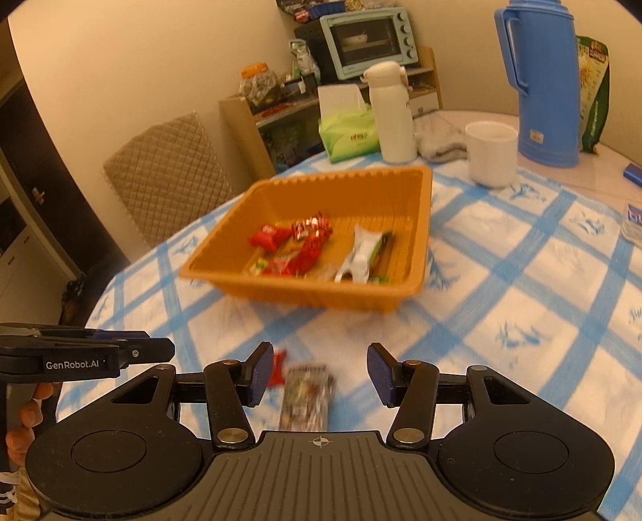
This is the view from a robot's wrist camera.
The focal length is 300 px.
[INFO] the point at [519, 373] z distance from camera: 20.4 centimeters.
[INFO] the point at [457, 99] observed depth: 109.3 centimeters.
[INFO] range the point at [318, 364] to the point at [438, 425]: 11.4 centimeters.
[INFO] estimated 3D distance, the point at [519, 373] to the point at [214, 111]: 137.8 centimeters.
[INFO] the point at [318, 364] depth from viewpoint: 25.2 centimeters.
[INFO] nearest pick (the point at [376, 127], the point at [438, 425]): The point at [438, 425].
